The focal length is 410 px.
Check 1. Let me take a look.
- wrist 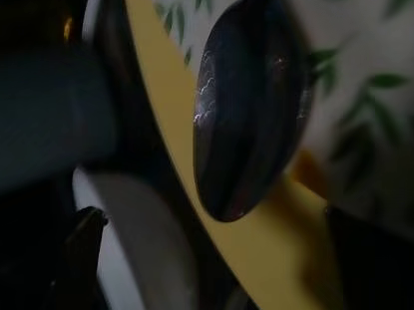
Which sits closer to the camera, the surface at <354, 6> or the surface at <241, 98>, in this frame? surface at <354, 6>
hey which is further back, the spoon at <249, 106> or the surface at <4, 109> surface at <4, 109>
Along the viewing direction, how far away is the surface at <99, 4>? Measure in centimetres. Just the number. 37.1
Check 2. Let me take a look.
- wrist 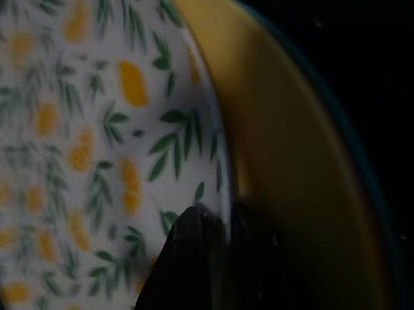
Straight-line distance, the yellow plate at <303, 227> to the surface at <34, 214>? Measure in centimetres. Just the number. 15.3
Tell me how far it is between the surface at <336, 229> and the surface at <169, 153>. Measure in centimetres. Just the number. 6.0
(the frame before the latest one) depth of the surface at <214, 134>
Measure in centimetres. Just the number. 11.5
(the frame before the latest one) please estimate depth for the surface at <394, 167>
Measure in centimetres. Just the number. 8.3
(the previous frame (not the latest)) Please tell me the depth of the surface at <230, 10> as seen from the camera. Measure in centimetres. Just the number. 9.9
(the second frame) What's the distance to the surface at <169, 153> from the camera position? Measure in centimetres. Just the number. 12.7
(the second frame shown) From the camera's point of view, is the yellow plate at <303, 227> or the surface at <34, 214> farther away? surface at <34, 214>
